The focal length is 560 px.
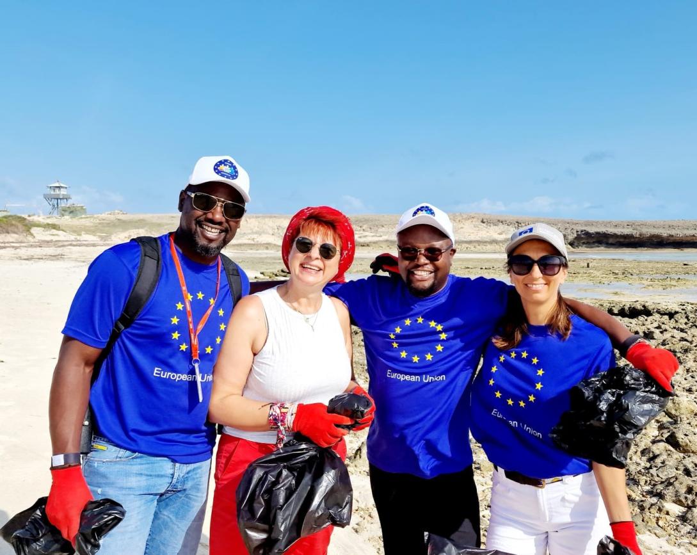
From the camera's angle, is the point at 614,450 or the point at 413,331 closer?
the point at 614,450

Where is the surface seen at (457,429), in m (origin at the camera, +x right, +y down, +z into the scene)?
(0.57, 0.80, 2.94)

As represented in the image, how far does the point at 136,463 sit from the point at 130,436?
122 millimetres

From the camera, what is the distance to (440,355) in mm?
2891

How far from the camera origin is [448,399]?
289cm

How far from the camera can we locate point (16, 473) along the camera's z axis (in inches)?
196

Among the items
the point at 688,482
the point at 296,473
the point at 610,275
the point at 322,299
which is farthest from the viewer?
the point at 610,275

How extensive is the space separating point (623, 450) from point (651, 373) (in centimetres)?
36

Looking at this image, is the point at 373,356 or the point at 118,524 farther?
the point at 373,356

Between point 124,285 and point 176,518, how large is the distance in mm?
1136

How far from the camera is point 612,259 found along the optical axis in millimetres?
32188

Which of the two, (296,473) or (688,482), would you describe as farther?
(688,482)

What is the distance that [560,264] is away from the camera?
2.78 m

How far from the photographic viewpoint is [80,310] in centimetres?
239

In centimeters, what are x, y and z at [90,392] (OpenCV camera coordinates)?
(-114, 51, 248)

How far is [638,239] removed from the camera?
47.8 metres

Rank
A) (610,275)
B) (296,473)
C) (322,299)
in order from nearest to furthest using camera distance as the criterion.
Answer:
(296,473) < (322,299) < (610,275)

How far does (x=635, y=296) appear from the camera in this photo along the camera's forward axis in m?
15.9

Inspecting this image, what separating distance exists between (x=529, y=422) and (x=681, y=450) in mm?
4079

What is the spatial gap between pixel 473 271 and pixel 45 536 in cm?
2470

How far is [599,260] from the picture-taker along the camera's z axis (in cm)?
3105

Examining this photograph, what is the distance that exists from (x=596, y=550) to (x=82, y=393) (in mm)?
2427

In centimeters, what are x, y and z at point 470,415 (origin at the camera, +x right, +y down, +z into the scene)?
(65, 73, 297)
